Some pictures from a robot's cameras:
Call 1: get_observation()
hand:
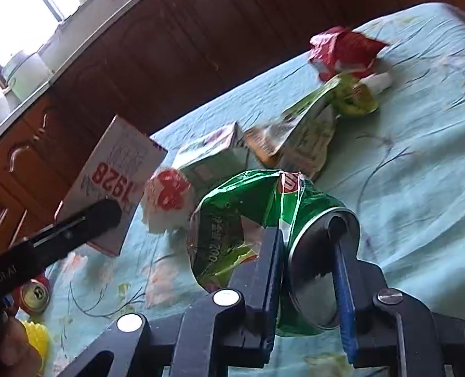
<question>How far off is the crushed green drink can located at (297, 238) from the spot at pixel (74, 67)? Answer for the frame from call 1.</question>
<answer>Roughly 62.6 inches.</answer>
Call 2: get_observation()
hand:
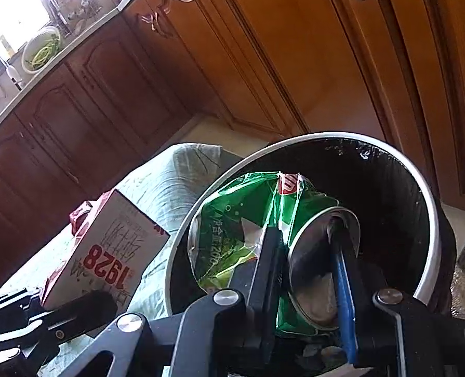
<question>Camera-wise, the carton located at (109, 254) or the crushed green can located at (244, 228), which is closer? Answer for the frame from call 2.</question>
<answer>The crushed green can.</answer>
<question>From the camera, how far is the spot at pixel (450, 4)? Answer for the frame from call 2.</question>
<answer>Roughly 10.4 inches.</answer>
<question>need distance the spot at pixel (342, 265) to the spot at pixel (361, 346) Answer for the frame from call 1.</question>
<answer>Roughly 1.1 inches.</answer>
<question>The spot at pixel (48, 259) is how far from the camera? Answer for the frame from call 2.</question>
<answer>Roughly 19.5 inches.</answer>
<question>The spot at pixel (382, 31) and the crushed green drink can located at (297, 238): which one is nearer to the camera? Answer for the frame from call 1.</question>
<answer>The crushed green drink can located at (297, 238).</answer>
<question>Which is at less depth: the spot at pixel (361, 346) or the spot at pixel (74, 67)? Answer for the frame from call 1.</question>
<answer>The spot at pixel (361, 346).</answer>
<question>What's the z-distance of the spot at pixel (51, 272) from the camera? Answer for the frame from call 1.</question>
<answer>Roughly 19.3 inches.</answer>
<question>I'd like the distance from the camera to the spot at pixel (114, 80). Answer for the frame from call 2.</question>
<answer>Roughly 56.0 inches.</answer>
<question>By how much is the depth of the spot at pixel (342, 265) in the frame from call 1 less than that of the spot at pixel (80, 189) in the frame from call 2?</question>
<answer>56.1 inches.</answer>
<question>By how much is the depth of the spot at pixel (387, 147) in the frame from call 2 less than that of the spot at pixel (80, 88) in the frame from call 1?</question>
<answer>47.4 inches.</answer>
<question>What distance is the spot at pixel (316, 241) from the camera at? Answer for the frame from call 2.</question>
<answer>Roughly 4.6 inches.</answer>
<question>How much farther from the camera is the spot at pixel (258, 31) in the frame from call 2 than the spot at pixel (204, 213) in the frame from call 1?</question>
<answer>19.3 inches.</answer>
